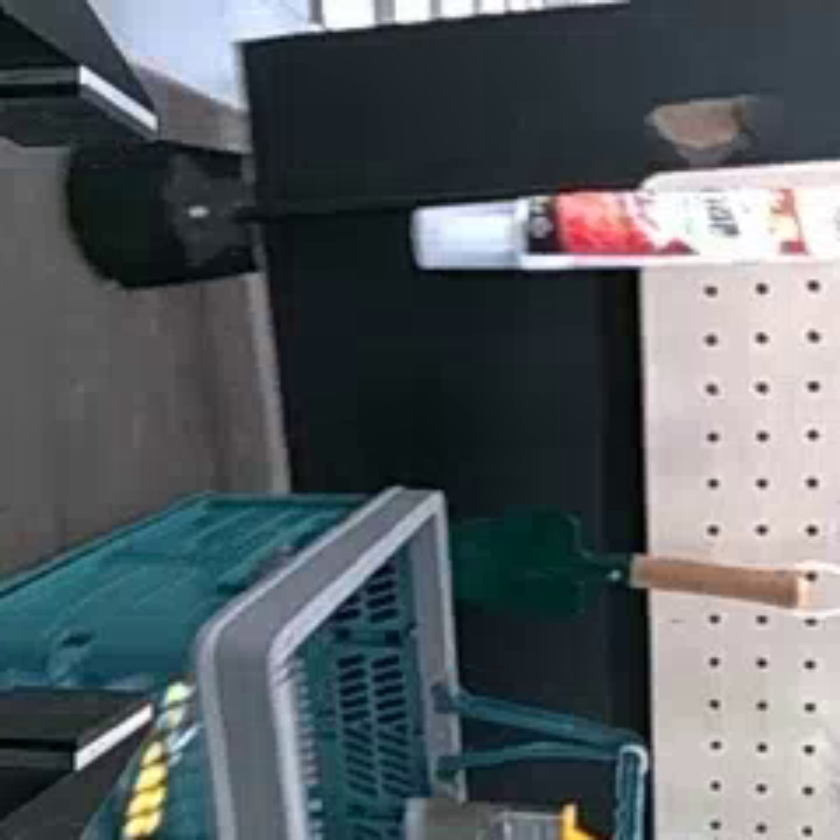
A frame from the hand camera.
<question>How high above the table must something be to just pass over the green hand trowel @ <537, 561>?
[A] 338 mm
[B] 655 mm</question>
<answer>[A] 338 mm</answer>
